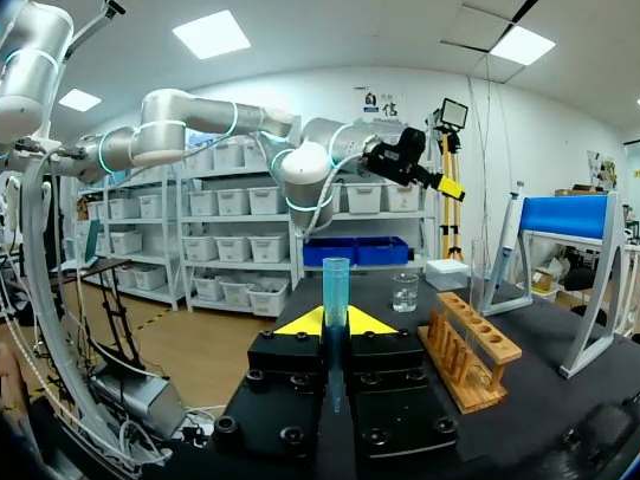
(1) So how far away from us is point (x=434, y=346) in this picture? Tell me briefly.
Solution: It's about 0.37 m away.
(2) camera to point (x=303, y=32) distance pls
Tell me briefly.
Solution: It's roughly 1.70 m from the lens.
(3) How distant is point (x=303, y=32) from point (x=495, y=242)? Tell me briefly.
Solution: About 3.03 m.
(4) Estimate how far from the lens point (x=217, y=328) is. Tell me briefly.
Solution: It's 1.97 m away.
(5) Determine whether point (x=277, y=192) is located at a distance greater than 4 m from the camera.
Solution: No.
(6) Along the viewing direction, how far away is point (x=143, y=304)? Tell me briefly.
Solution: About 2.28 m from the camera.
(7) Camera distance of point (x=541, y=117)? Tell me briefly.
Solution: Somewhere near 2.09 m.
